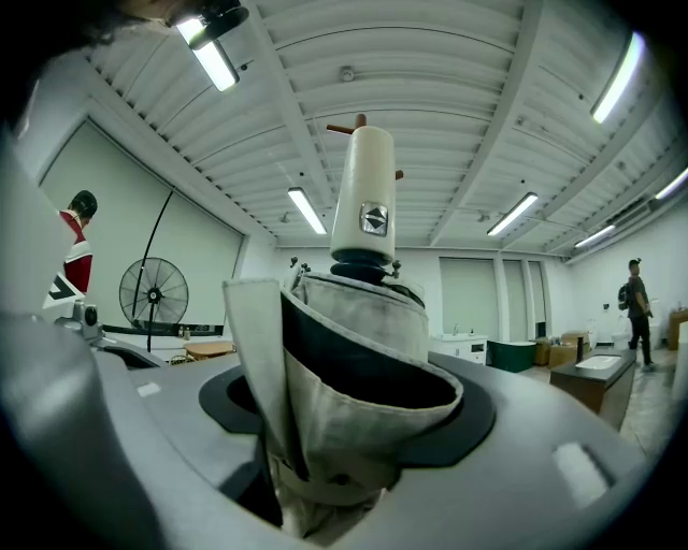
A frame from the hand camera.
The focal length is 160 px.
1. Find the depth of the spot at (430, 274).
3230mm.
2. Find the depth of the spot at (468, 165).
1470mm.
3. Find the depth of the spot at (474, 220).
2429mm.
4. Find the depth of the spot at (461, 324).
2835mm.
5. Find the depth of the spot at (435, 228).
2823mm.
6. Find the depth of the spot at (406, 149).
1477mm.
